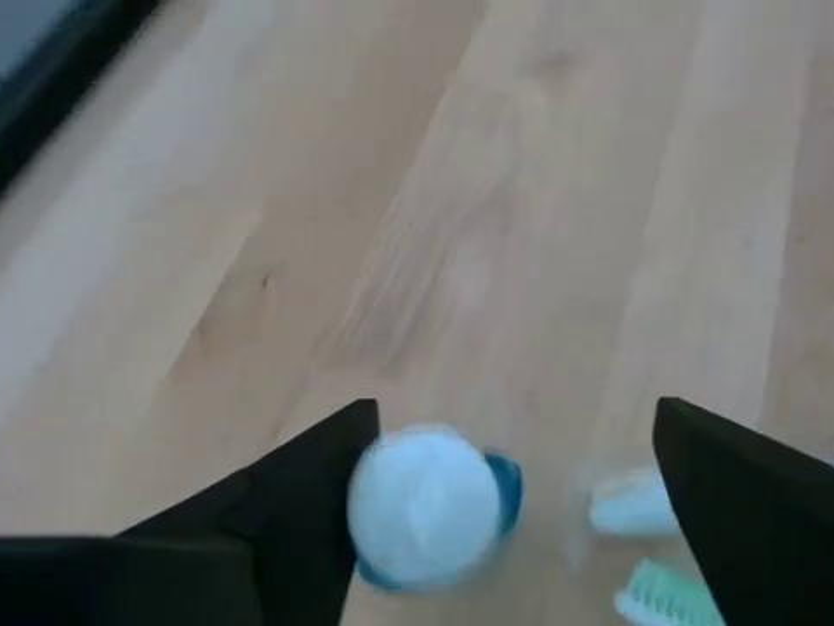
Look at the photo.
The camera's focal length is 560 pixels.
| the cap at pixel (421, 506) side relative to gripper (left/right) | left |
